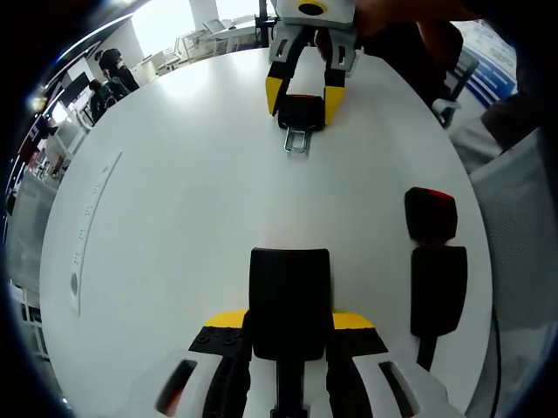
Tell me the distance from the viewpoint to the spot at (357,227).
5.6 inches
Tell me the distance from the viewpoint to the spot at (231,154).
7.0 inches
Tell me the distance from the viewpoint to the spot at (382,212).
5.8 inches
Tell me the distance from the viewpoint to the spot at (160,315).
4.8 inches
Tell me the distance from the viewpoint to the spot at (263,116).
7.9 inches
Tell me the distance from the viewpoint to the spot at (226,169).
6.8 inches
